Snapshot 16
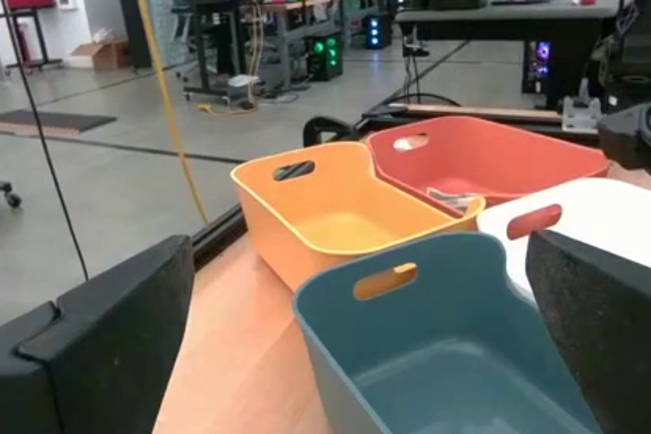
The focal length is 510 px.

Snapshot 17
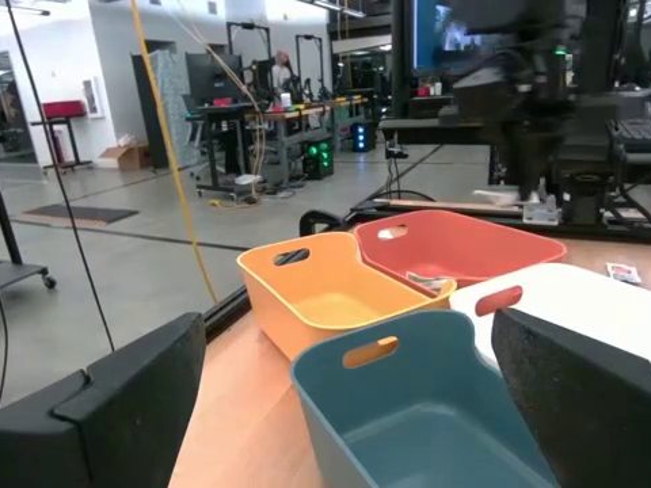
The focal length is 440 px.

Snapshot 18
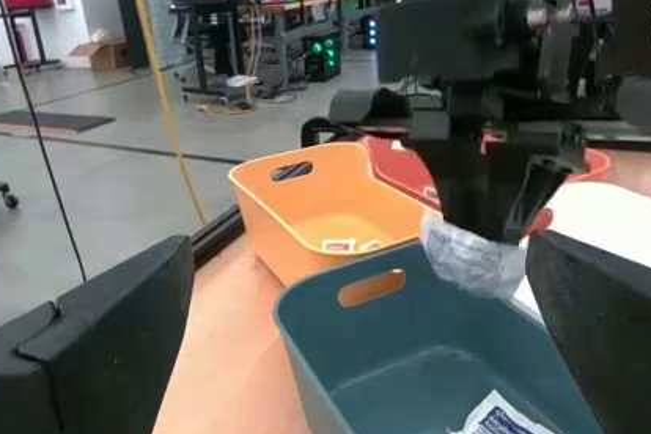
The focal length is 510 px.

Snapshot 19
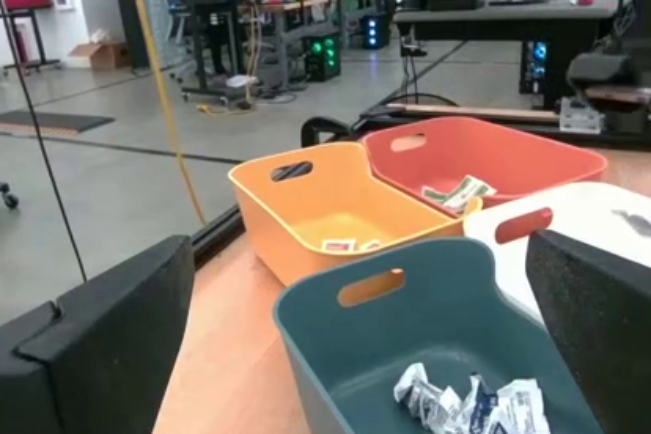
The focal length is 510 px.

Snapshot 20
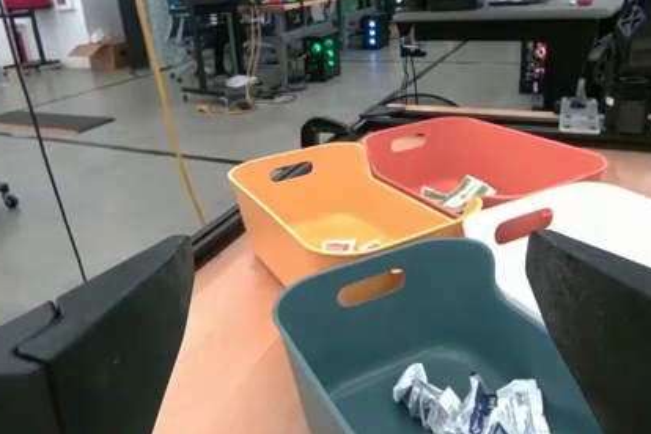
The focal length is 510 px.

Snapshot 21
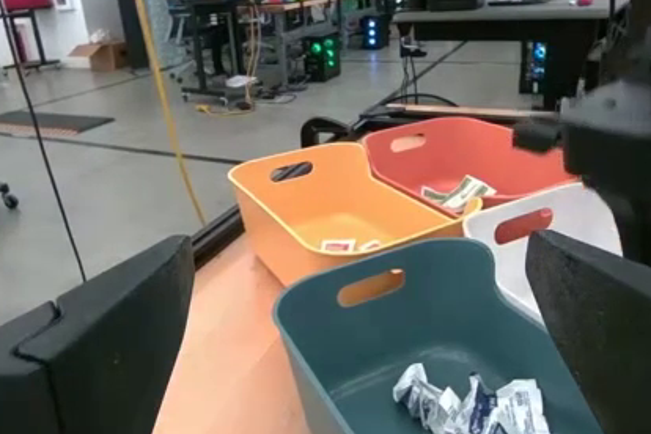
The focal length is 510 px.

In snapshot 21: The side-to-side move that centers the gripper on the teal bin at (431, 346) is 3 in to the right.
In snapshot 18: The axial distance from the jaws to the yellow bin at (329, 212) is 16 in.
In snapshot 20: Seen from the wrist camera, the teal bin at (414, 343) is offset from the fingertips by 2 in to the right.
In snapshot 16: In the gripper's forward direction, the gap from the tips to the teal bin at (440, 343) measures 7 in.
